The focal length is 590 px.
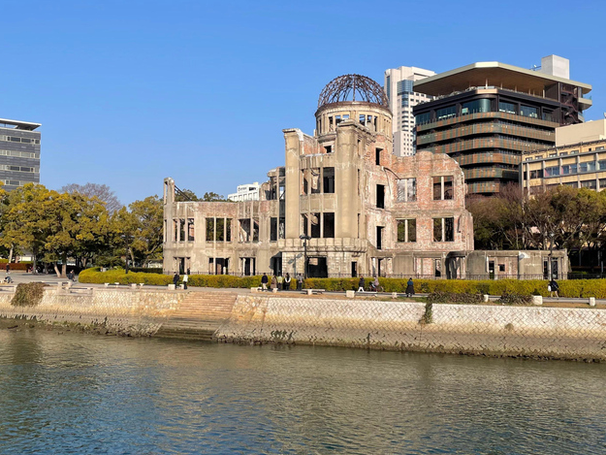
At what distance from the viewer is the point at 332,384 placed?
28.3m

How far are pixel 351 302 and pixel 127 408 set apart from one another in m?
18.5

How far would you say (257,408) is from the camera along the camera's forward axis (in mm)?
24506

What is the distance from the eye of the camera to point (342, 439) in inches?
818

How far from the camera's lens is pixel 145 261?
80.3 metres

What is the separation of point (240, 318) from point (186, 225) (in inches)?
1151

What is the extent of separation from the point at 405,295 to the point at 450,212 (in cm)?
2222

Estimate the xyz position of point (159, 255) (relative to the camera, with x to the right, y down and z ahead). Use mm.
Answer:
(-19195, 3769, 79627)

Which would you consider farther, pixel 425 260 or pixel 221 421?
pixel 425 260

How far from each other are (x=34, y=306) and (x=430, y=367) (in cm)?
3596

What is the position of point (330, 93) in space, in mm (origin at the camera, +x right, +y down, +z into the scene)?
(3180, -15577, 68329)

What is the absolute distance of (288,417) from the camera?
23398 millimetres

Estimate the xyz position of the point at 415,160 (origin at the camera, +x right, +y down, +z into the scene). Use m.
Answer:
(12.68, -7.54, 65.66)

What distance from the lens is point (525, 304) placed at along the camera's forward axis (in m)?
36.5

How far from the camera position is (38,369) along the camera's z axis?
3278 centimetres

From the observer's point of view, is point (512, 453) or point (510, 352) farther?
point (510, 352)

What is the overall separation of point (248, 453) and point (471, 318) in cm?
2099

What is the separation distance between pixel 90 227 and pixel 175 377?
4756cm

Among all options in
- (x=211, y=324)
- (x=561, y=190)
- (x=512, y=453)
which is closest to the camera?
(x=512, y=453)

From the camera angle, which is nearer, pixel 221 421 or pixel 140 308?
pixel 221 421

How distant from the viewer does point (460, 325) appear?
120ft

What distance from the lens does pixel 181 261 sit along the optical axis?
229 ft

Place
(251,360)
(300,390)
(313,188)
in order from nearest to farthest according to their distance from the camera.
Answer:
(300,390) → (251,360) → (313,188)
